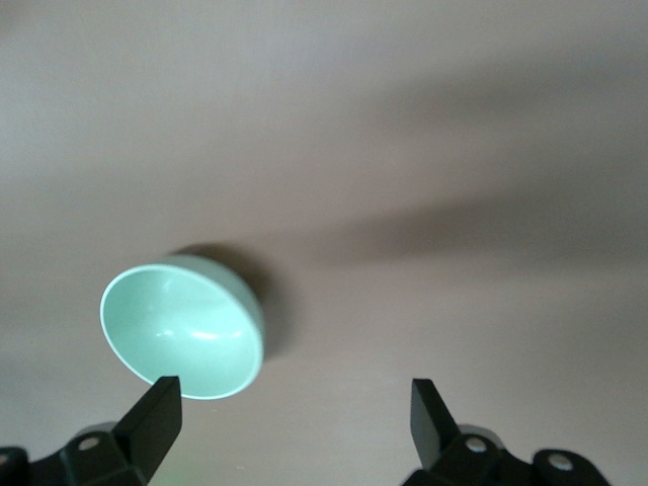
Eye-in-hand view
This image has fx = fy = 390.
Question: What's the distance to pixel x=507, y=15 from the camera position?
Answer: Roughly 22.1 centimeters.

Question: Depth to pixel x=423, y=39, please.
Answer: Roughly 23.2 centimeters.

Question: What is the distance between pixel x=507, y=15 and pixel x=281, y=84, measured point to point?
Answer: Roughly 14.0 centimeters.

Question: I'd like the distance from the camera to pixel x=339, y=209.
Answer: Roughly 28.9 centimeters.

